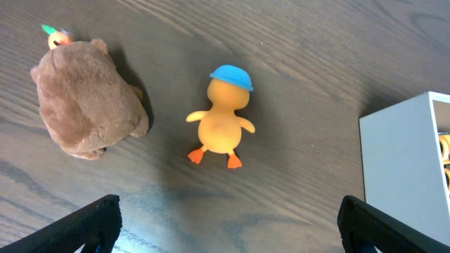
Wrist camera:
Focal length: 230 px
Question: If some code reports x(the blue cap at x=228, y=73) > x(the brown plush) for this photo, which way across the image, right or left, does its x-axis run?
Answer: Right

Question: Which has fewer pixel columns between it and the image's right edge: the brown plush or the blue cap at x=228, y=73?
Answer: The blue cap

